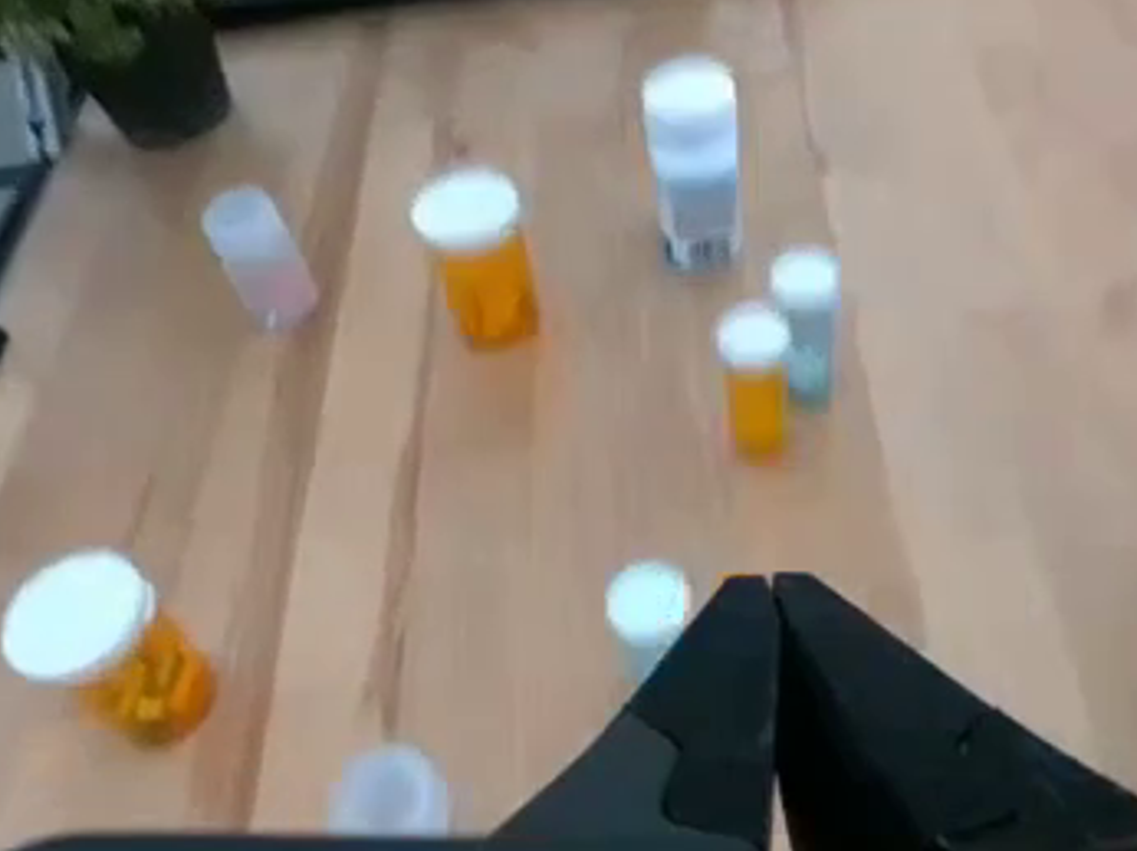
### Tapping the small orange bottle at column 90, row 639 on its right edge sends it which way, toward the centre or away from the centre of the image?
away from the centre

### A hand reaching in from which edge of the photo is less likely to knock the small orange bottle at column 90, row 639, right or left?
right

